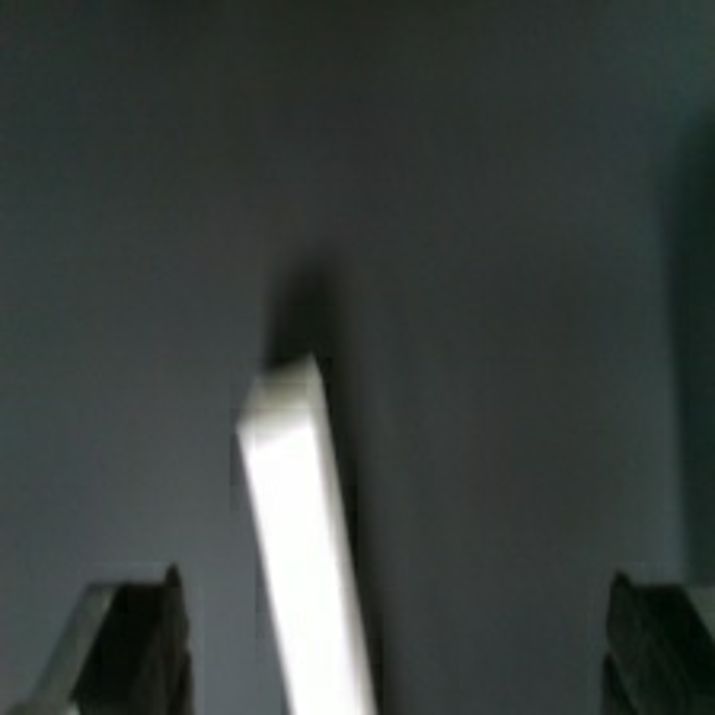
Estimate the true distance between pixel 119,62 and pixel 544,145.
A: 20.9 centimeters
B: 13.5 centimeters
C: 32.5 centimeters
B: 13.5 centimeters
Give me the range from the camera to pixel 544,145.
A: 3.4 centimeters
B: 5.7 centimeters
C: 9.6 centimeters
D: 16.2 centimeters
D: 16.2 centimeters
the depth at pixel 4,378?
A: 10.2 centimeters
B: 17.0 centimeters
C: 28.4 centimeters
B: 17.0 centimeters
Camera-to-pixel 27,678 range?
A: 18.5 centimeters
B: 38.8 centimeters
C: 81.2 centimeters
A: 18.5 centimeters
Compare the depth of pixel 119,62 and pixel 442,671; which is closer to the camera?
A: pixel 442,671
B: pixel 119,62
B: pixel 119,62
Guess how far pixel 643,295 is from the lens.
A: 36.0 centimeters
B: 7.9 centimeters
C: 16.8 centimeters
C: 16.8 centimeters
